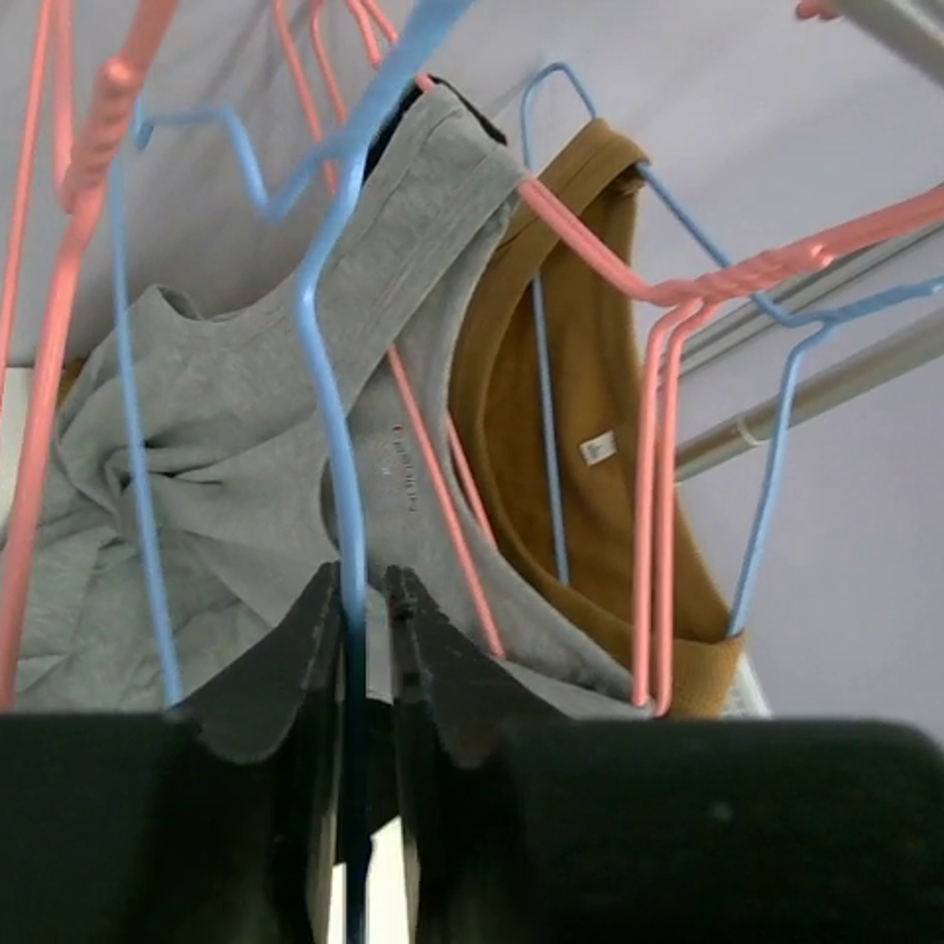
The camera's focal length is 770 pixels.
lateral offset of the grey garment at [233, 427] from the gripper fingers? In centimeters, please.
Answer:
Probably 7.9 centimeters to the left.
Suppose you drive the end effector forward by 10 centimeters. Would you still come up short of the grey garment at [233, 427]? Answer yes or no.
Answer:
Yes
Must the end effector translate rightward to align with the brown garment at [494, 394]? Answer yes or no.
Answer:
Yes
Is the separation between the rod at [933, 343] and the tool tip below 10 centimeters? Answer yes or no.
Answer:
No
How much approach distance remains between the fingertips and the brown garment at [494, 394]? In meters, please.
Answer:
0.221 meters from the fingertips.
